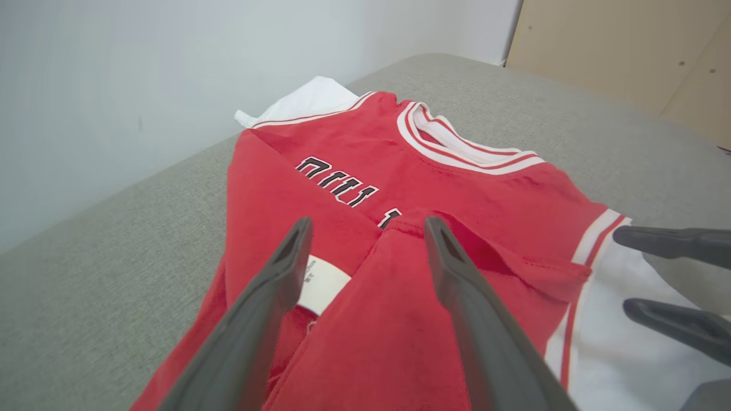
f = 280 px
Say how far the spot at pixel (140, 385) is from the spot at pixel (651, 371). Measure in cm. 27.5 cm
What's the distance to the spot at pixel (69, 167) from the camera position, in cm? 31.8 cm
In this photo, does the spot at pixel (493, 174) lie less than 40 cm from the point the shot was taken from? Yes
